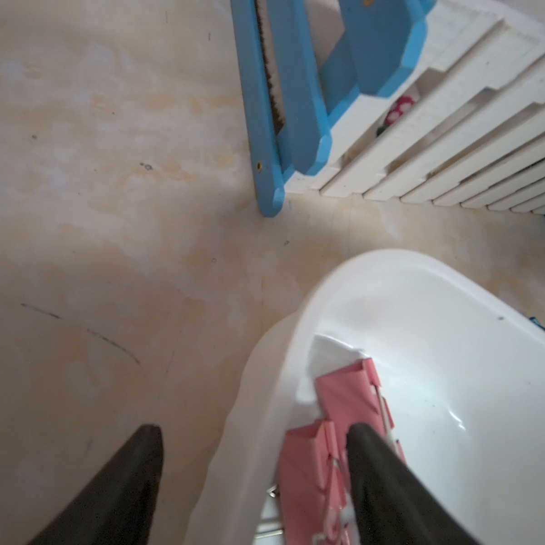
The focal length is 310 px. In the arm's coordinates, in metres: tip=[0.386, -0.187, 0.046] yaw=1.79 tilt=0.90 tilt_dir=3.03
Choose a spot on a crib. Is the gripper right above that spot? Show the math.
Crib: at (536, 127)
Going straight down, the gripper lands at: (217, 430)
Offset right in the image: about 0.130 m
Offset up in the image: about 0.126 m
Image right, in the arm's axes = (cos(yaw), sin(yaw)) = (cos(1.79), sin(1.79)) = (-0.217, 0.976)
Image up, in the arm's axes = (-sin(yaw), cos(yaw)) = (-0.976, -0.217)
Move = offset right * image right + offset up * image up = 0.130 * (-0.217, 0.976) + 0.126 * (-0.976, -0.217) = (-0.151, 0.100) m
Target = tip + move = (0.386, -0.187) + (-0.151, 0.100) = (0.235, -0.087) m
Length of the move = sqrt((-0.151)^2 + 0.100^2) = 0.181 m
Lined up (within 0.02 m)? 0.181 >= 0.02, so no
